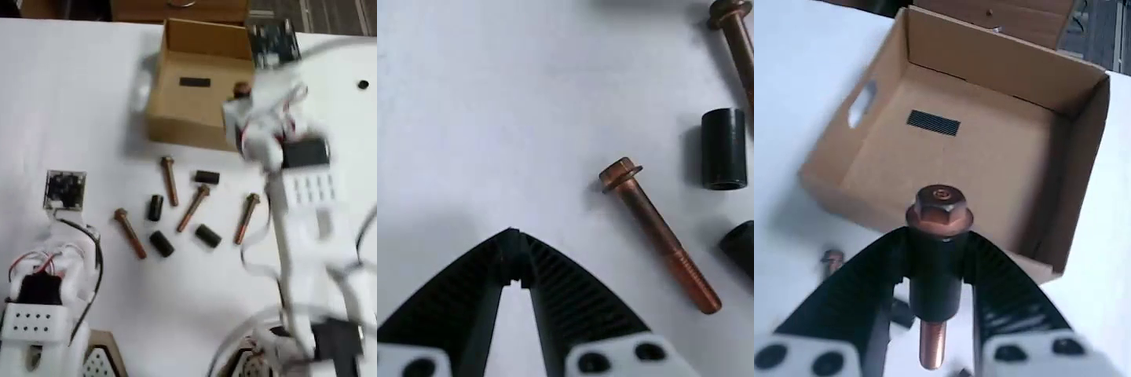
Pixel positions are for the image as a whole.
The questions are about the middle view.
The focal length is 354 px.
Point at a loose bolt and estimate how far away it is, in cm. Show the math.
Pixel: (657, 236)
Opposite edges: (610, 165), (720, 301)
Span in the image = √((720 − 610)² + (301 − 165)²) = 175 px
True span ≈ 7.2 cm
Distance = focal length × true span ÷ span in the image = 354 × 7.2 ÷ 175 = 14.6 cm
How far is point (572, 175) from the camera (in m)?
0.17
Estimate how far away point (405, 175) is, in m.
0.17
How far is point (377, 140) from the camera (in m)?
0.18
